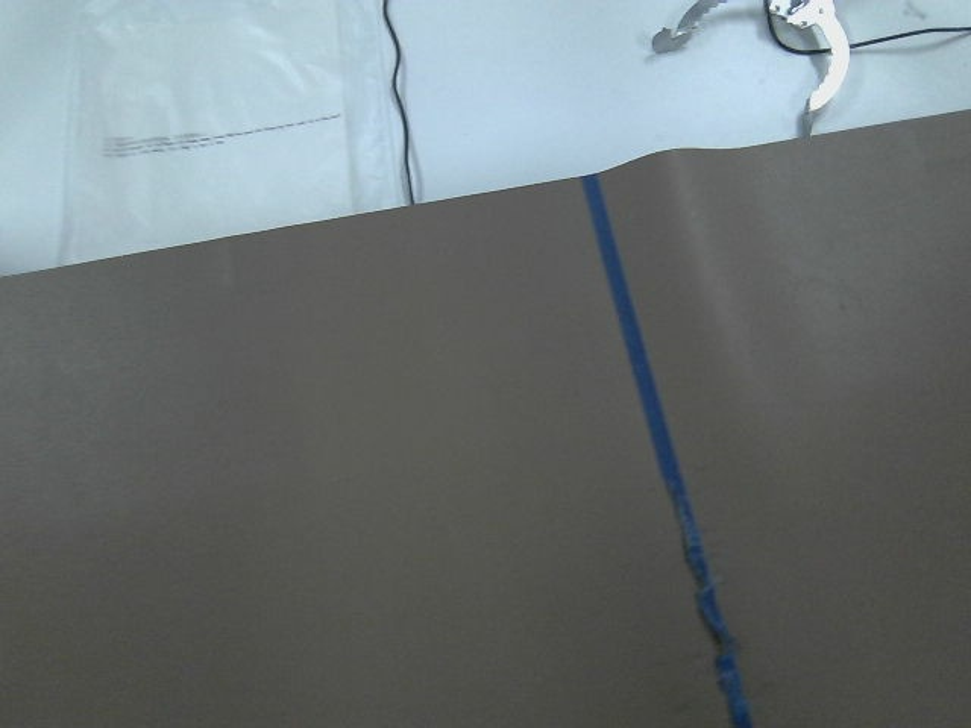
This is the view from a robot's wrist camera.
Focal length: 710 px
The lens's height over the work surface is 38.5 centimetres.
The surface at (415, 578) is 0.0 centimetres above the work surface.
